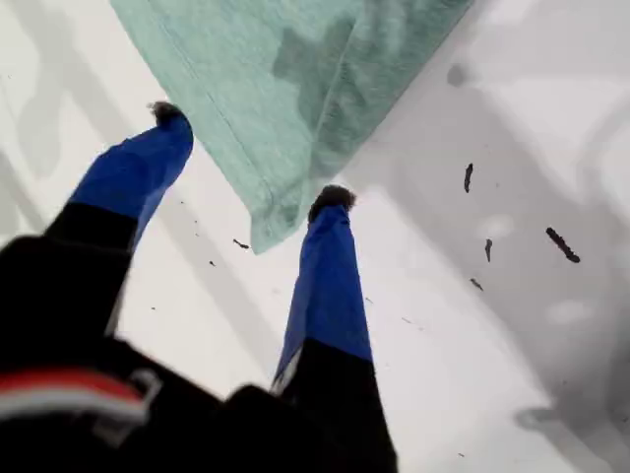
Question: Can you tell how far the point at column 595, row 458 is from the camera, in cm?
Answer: About 21.0 cm from the camera.

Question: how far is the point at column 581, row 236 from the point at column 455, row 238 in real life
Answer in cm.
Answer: About 4.6 cm, straight-line.

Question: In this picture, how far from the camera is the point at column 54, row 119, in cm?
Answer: 33.7 cm, roughly.

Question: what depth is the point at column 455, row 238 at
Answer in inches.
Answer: About 7.9 in.

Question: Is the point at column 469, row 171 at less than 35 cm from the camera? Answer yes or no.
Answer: yes

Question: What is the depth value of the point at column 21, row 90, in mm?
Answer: Looks like 348 mm.

